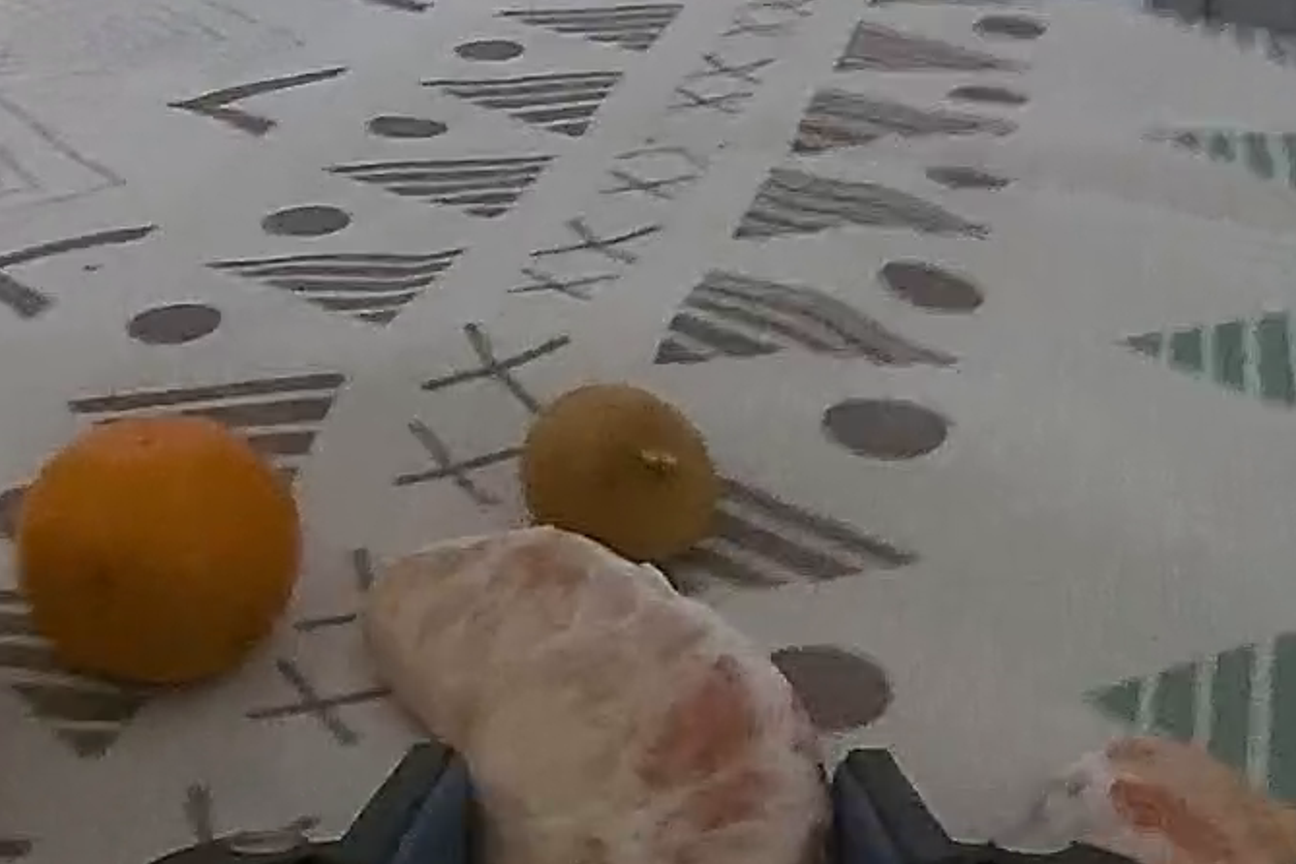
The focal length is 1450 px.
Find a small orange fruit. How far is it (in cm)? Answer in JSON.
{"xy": [157, 541], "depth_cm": 17.5}
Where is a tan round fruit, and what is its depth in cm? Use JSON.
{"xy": [620, 471], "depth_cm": 19.3}
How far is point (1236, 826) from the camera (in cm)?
14.8
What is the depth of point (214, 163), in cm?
31.5
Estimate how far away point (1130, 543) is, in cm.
20.1
